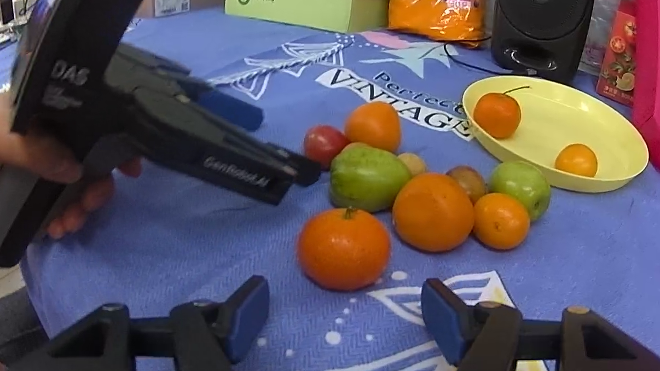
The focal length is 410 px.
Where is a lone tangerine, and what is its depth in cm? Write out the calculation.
Position in the image: (344, 248)
Opposite edges: (296, 250), (391, 250)
Apparent size = 391 - 296 = 95 px
True size ~ 4.1 cm
Depth = focal length * true size / apparent size = 410 * 4.1 / 95 = 17.7 cm
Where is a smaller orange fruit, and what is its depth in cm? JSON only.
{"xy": [575, 160], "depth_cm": 26.7}
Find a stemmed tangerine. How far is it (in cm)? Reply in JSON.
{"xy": [497, 115], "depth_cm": 31.5}
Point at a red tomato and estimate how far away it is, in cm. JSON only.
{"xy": [323, 144], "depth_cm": 26.8}
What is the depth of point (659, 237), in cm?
22.6
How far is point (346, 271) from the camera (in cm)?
16.8
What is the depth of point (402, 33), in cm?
57.9
